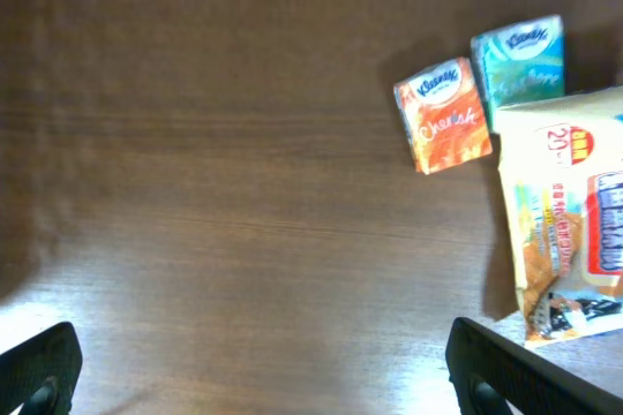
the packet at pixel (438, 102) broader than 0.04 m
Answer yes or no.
Yes.
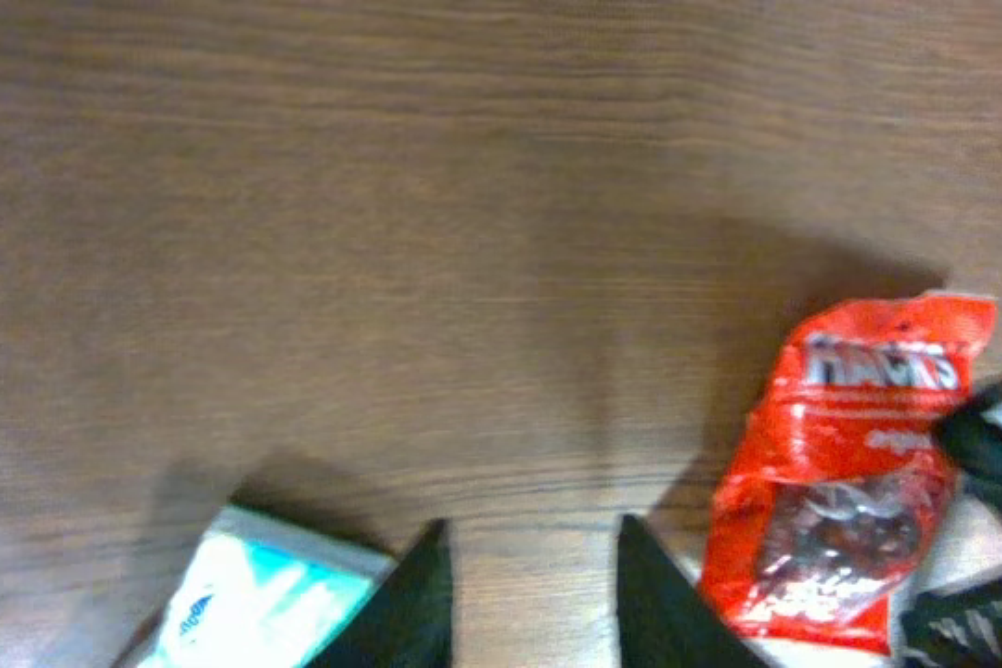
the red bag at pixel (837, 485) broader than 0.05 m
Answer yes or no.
Yes.
